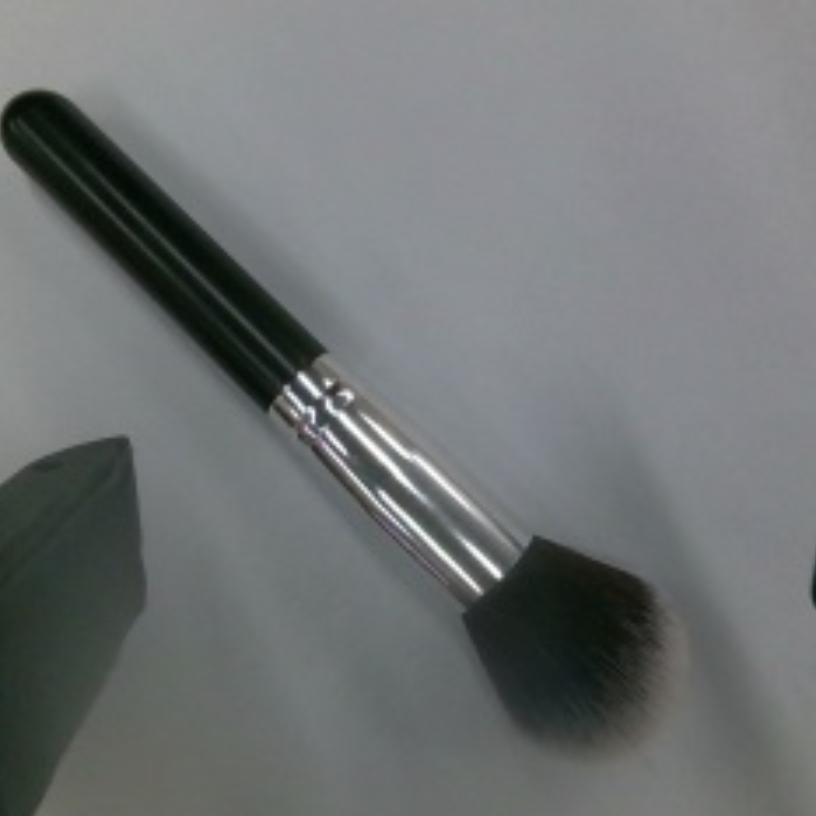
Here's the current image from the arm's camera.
Input: Should someone behind the camera, looking the same way, grab the glossy black handle with their right or left hand if they want to reach across their body? Format: JSON
Output: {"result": "right"}
Input: From which side should air be blown at the glossy black handle to move it away from the photo's middle, right or left? Format: JSON
Output: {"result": "right"}
